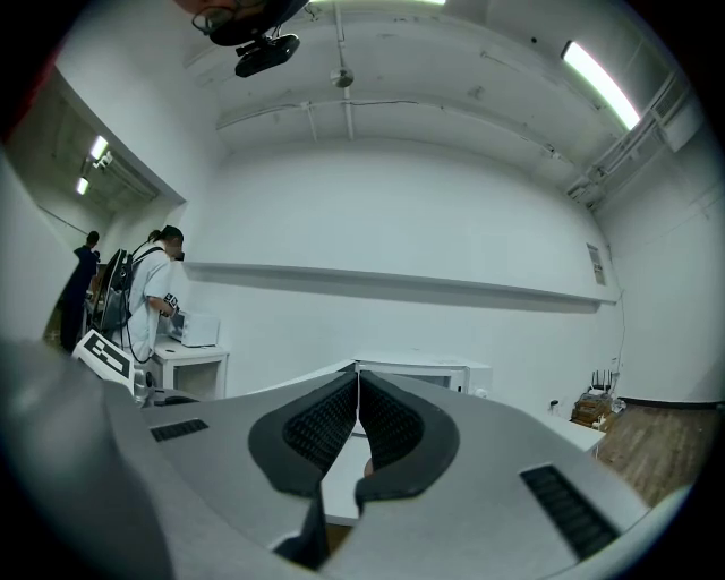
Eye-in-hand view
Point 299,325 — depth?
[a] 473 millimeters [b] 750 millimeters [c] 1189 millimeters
c
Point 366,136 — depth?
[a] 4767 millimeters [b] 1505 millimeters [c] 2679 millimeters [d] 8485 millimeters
b
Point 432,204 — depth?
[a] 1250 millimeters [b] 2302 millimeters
a
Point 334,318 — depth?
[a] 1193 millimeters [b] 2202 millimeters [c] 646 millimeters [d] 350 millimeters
a
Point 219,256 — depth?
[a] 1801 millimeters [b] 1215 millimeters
b
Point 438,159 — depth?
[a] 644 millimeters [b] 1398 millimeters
b
